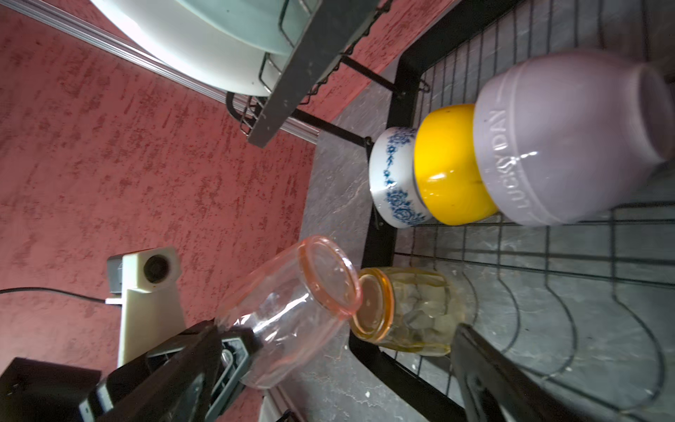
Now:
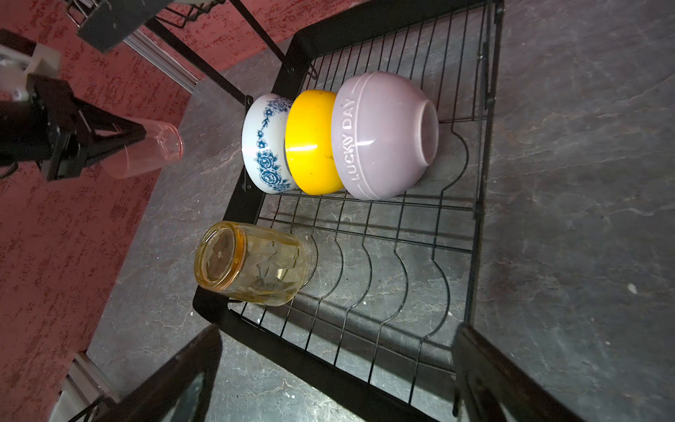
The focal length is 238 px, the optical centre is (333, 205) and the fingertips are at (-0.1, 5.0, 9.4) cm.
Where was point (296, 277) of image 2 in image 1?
[452, 324]
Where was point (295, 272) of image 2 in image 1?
[449, 318]
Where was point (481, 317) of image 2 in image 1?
out of view
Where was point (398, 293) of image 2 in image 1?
[636, 362]
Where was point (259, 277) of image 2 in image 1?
[410, 327]
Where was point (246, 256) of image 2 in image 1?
[394, 306]
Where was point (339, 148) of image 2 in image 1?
[492, 171]
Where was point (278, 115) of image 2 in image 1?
[402, 149]
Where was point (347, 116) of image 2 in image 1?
[498, 132]
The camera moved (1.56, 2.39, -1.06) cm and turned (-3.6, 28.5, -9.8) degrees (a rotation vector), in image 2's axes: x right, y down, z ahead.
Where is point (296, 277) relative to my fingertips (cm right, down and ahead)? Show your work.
Match in image 1: (452, 324)
Lens distortion: small
Without the rotation = (452, 324) rotated by (3.6, -28.5, 9.8) degrees = (306, 303)
Shift in y = 303 - 277 = 26 px
Pixels from centre = 303 - 205 = 98 px
Depth = (focal length × move down - pixels from centre × move ahead) / shift = (238 × 2.39 - 98 × (-1.06)) / 26 = (568.82 - (-103.88)) / 26 = 672.7 / 26 = 25.9 cm
Right of the camera ≈ -4.0 cm
Down from the camera ≈ 7.4 cm
Offset = (right, down, depth) - fingertips = (-4.0, 7.4, 25.9) - (-0.1, 5.0, 9.4) = (-3.9, 2.4, 16.5) cm
Between the fingers? no
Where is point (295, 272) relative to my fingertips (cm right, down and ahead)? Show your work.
Match in image 1: (449, 318)
Lens distortion: small
Without the rotation = (449, 318) rotated by (3.6, -28.5, 9.8) degrees = (305, 298)
Shift in y = 298 - 272 = 26 px
Pixels from centre = 298 - 205 = 93 px
Depth = (focal length × move down - pixels from centre × move ahead) / shift = (238 × 2.39 - 93 × (-1.06)) / 26 = (568.82 - (-98.58)) / 26 = 667.4 / 26 = 25.7 cm
Right of the camera ≈ -4.1 cm
Down from the camera ≈ 6.8 cm
Offset = (right, down, depth) - fingertips = (-4.1, 6.8, 25.7) - (-0.1, 5.0, 9.4) = (-4.0, 1.8, 16.3) cm
Between the fingers? no
